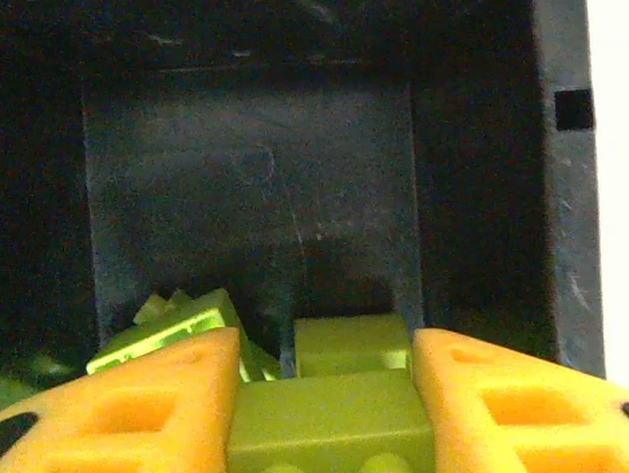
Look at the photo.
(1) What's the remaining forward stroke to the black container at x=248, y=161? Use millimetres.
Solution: 72 mm
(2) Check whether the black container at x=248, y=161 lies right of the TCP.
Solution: Nope
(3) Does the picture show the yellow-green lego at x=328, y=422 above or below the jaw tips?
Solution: Below
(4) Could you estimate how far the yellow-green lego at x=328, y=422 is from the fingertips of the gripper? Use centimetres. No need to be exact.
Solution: 2 cm
